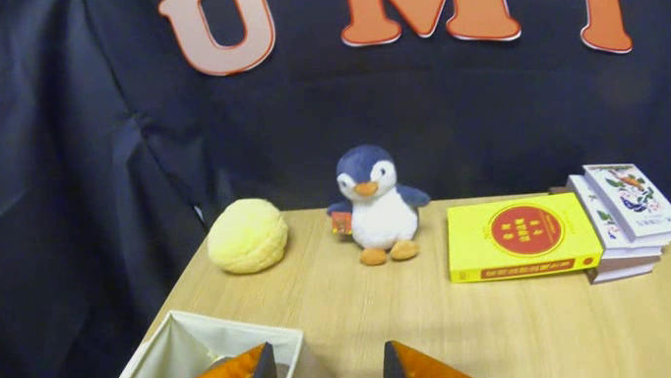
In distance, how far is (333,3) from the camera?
0.551 metres

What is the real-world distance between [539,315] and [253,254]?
1.671 ft

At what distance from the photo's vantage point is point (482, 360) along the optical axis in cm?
35.2

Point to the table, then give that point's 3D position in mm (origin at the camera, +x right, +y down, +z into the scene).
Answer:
(576, 343), at (358, 246, 321)

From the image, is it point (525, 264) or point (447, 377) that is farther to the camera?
point (525, 264)

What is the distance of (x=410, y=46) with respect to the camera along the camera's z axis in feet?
1.884

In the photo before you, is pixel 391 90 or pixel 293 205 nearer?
pixel 391 90

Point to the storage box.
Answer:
[183, 343]

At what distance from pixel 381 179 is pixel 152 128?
0.706 metres

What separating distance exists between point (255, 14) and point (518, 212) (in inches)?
27.88

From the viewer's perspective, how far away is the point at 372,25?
562mm

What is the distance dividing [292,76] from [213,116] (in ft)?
0.890

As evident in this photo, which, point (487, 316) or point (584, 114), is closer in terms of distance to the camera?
point (487, 316)

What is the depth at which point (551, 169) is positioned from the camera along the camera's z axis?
0.644 m

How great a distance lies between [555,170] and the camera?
642 millimetres

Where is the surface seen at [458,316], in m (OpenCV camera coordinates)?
(0.191, 0.219, 0.432)

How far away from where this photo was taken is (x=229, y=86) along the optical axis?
0.729 m

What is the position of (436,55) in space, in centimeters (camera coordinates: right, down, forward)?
(19.9, -30.8, 57.3)

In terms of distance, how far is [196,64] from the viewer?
70.3cm
